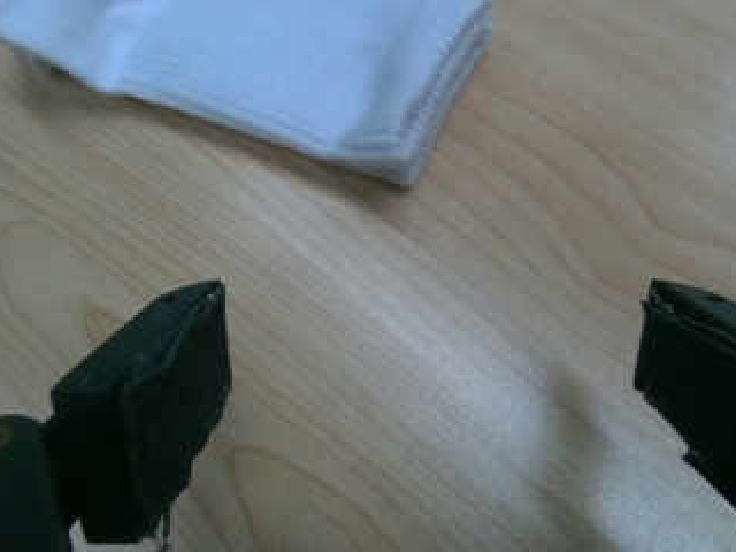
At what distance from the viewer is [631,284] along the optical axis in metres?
0.132

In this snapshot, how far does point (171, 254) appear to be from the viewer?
0.477 feet

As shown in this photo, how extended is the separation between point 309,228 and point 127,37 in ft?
0.305

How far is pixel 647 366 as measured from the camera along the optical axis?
0.087 m

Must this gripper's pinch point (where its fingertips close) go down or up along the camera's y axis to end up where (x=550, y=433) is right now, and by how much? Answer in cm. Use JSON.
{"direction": "down", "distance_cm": 3.1}

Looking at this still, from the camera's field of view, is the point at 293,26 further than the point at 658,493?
Yes

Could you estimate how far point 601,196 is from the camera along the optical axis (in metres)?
0.144

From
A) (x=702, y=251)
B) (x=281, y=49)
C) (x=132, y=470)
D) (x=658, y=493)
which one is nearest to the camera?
(x=132, y=470)

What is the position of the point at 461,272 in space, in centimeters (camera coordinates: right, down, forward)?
(2.6, -0.1, 13.7)

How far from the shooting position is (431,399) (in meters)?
0.123

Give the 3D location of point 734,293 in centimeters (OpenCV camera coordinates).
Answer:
(9.8, 0.5, 12.9)

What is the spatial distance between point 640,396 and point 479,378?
1.55 inches

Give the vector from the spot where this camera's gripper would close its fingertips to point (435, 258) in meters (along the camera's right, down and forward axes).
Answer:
(0.005, -0.011, 0.027)

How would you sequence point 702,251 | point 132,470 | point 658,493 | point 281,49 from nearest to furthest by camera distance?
point 132,470, point 658,493, point 702,251, point 281,49

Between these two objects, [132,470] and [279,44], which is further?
[279,44]

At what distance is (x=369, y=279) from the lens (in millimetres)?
138

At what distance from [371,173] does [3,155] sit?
0.121 m

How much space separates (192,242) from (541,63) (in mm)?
129

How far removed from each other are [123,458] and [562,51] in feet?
0.580

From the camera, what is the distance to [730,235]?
136mm

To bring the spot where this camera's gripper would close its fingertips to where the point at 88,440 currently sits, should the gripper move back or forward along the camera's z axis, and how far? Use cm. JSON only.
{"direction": "back", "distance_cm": 4.9}

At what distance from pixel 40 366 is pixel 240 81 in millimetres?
100

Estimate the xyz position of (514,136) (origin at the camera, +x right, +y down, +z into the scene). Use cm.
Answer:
(4.6, -4.4, 15.6)

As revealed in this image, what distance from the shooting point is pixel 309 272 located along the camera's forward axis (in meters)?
0.140

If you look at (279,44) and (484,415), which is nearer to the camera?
(484,415)

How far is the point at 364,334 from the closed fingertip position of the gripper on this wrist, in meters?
0.026

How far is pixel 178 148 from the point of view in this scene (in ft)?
0.532
